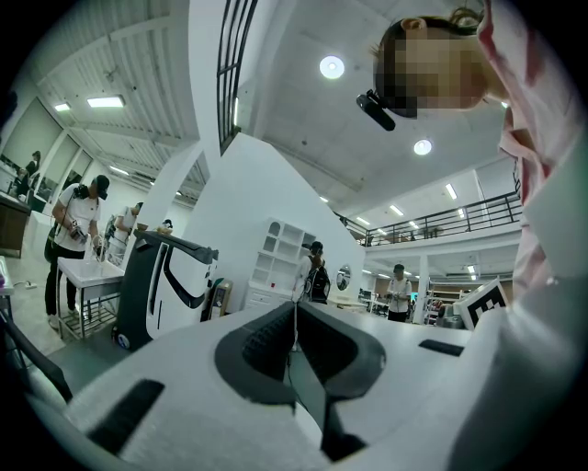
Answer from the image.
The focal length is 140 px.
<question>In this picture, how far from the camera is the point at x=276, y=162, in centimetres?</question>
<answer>About 281.3 centimetres from the camera.</answer>
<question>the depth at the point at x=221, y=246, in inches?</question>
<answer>Around 84.5 inches.</answer>
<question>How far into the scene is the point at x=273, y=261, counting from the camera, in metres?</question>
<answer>I'd estimate 2.235 metres.</answer>
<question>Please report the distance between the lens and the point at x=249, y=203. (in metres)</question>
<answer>The point at x=249, y=203 sits about 2.433 metres away.</answer>
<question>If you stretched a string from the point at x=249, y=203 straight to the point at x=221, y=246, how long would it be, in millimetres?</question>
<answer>About 906 millimetres.</answer>
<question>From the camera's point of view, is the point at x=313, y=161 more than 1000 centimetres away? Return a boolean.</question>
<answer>False</answer>
